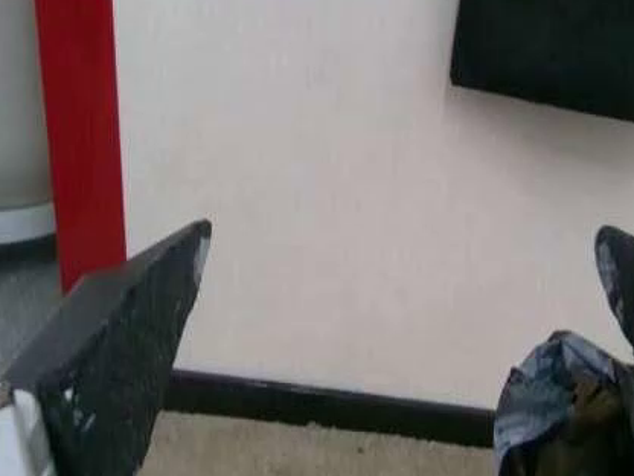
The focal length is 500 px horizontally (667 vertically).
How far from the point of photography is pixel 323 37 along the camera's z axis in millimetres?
571

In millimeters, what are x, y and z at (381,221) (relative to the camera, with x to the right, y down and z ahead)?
(86, -16, 639)

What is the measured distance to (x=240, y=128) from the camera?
2.013 feet

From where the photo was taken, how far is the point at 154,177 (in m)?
0.64

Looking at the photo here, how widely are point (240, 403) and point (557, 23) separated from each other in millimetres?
562

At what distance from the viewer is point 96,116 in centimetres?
75.4

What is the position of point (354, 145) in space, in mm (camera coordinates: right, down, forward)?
(48, -85, 609)

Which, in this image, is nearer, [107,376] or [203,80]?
[107,376]

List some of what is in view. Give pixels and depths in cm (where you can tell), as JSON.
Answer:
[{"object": "bag", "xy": [570, 467]}, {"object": "red panel", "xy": [76, 83], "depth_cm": 74.2}]

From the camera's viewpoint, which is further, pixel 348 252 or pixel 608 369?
pixel 348 252

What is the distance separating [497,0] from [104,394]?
0.53 m

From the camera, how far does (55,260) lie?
1.01 m

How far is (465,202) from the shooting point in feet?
2.04

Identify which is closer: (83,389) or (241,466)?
(83,389)

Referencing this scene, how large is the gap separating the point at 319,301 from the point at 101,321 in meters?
0.60

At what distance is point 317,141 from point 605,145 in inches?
14.06

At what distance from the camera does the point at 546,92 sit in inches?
20.99

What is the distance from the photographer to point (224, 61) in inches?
23.21
